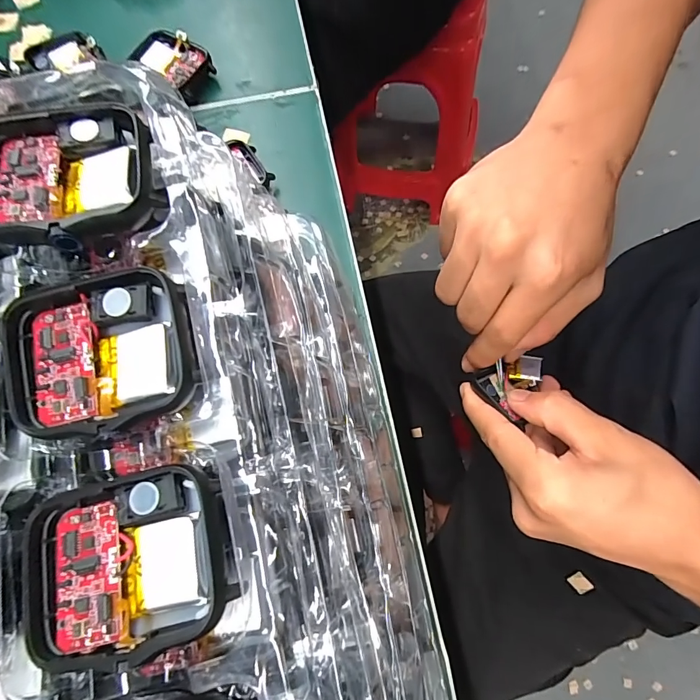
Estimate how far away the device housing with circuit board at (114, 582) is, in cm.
8.9
